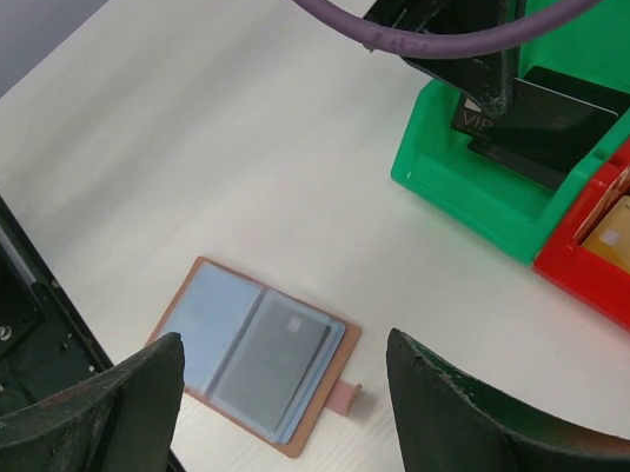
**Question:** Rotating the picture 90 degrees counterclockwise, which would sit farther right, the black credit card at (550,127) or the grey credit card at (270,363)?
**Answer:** the grey credit card

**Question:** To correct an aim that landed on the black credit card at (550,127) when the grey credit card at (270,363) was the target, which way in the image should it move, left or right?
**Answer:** left

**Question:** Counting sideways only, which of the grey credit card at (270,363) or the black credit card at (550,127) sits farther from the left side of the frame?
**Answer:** the black credit card

